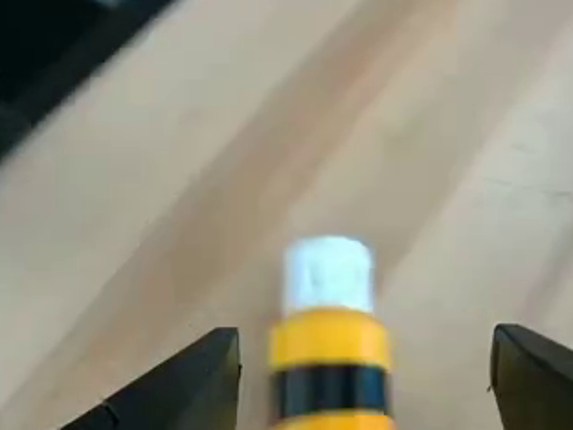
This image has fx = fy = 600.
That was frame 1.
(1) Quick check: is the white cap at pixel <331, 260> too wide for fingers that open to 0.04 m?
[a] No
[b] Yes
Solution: a
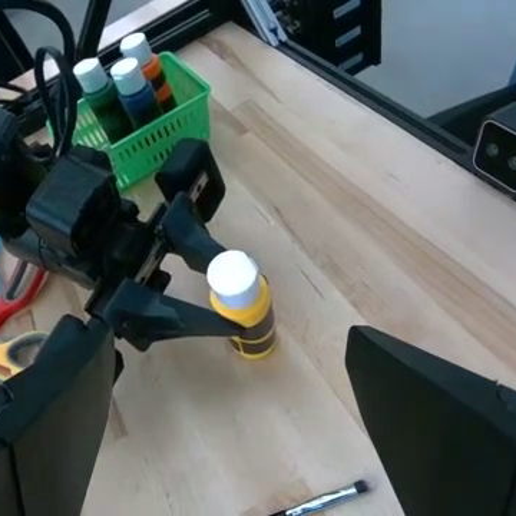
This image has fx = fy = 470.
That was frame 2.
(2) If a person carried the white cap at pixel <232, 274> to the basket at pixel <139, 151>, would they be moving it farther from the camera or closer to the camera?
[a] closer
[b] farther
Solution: b
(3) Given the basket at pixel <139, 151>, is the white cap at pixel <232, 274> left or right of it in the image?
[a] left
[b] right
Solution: b
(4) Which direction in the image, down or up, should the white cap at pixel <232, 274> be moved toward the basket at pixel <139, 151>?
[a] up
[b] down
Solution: a
